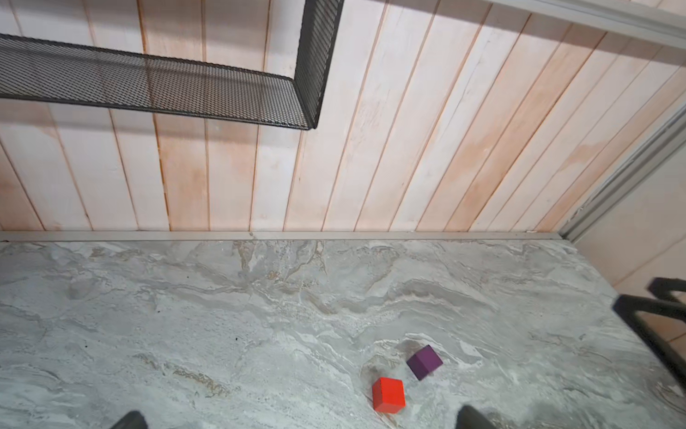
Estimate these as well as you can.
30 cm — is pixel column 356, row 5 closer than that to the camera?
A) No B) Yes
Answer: A
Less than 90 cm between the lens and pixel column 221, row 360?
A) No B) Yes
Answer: B
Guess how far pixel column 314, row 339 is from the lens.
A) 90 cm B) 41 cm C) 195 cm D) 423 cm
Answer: B
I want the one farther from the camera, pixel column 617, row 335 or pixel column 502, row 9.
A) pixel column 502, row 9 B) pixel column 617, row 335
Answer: B
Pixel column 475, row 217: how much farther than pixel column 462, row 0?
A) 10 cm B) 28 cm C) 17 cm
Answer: B
